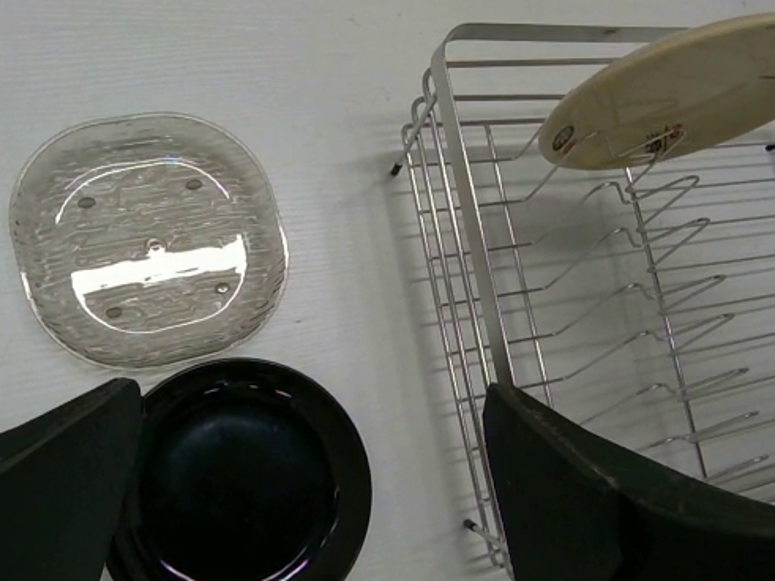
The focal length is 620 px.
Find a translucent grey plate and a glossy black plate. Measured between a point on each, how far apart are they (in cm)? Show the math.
Translucent grey plate: at (150, 242), depth ≈ 36.1 cm
Glossy black plate: at (242, 529), depth ≈ 34.1 cm
Offset in the image plane ≈ 17.0 cm
Depth offset = 36.1 − 34.1 = 2.0 cm
Straight-line distance = √(offset in the image plane² + depth offset²) = √(17.0² + 2.0²) = 17.1 cm
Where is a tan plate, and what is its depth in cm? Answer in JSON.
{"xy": [706, 84], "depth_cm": 31.8}
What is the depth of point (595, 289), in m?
0.449
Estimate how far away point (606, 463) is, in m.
0.093
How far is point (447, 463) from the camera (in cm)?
39.4
